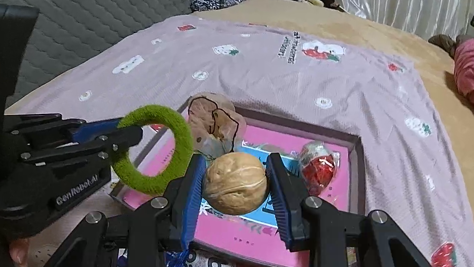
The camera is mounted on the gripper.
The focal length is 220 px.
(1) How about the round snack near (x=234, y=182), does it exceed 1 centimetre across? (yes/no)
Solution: yes
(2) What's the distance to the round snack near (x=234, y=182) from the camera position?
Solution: Depth: 9.6 centimetres.
